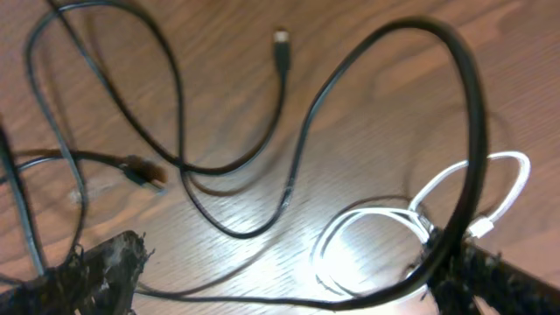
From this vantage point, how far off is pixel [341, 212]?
246 millimetres, roughly.
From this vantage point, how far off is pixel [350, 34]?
Estimated at 207 millimetres.
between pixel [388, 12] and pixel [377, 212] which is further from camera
That would be pixel [377, 212].
